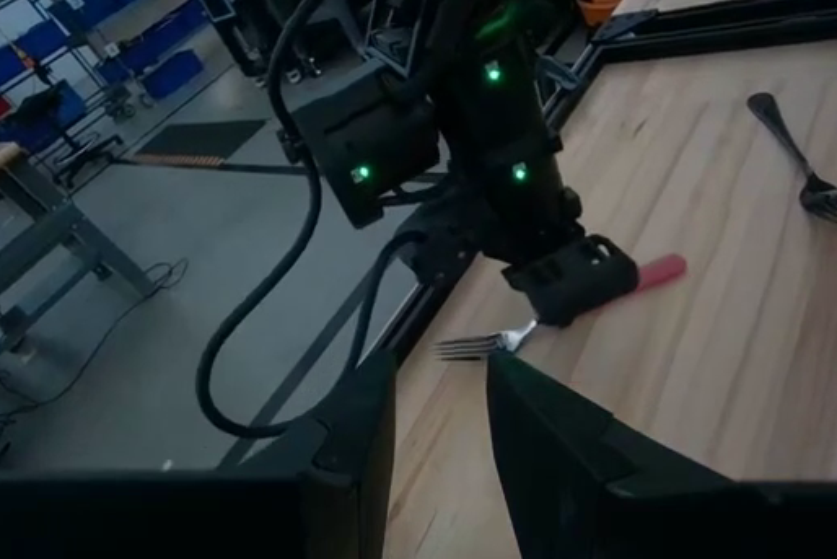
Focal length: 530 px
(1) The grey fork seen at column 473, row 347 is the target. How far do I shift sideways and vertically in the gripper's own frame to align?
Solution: right 4.1 cm / down 12.9 cm
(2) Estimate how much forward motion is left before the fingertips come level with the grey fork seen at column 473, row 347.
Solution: approximately 27.4 cm
